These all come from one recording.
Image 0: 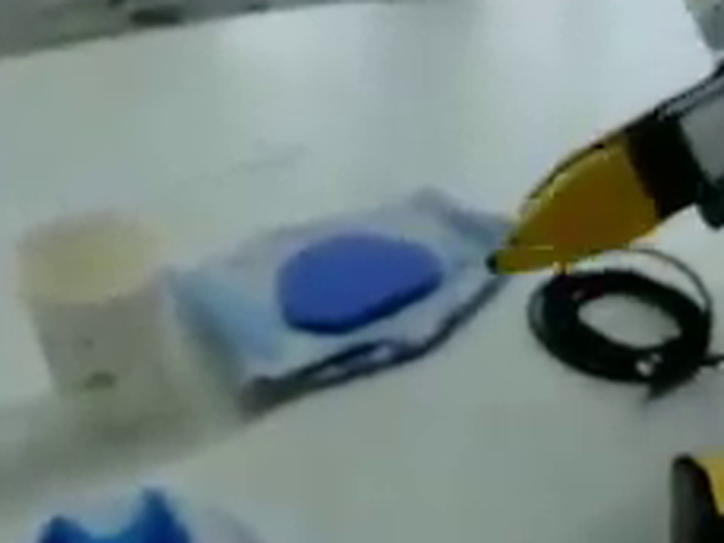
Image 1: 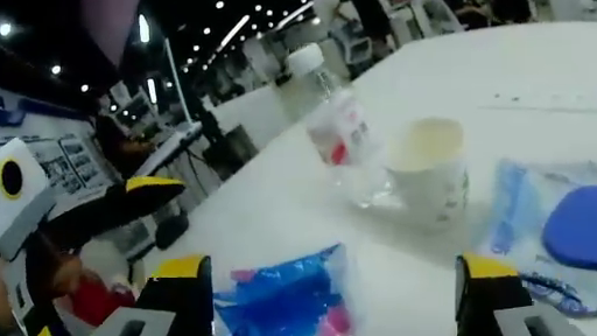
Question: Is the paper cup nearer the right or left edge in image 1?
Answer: right

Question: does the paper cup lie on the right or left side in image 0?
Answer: left

